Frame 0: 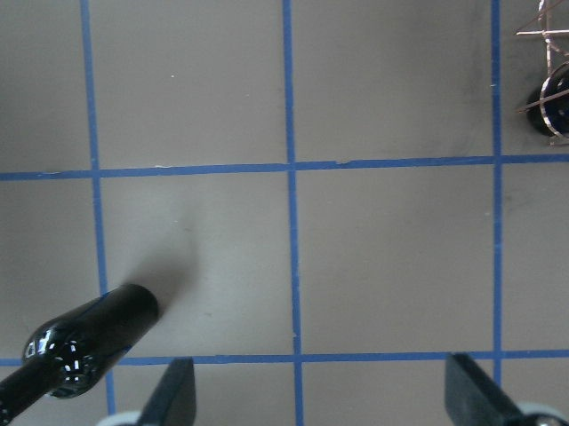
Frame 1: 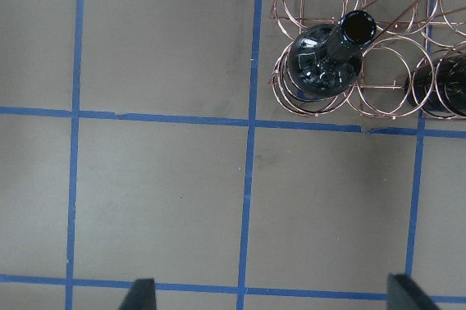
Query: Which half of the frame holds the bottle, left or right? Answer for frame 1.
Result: right
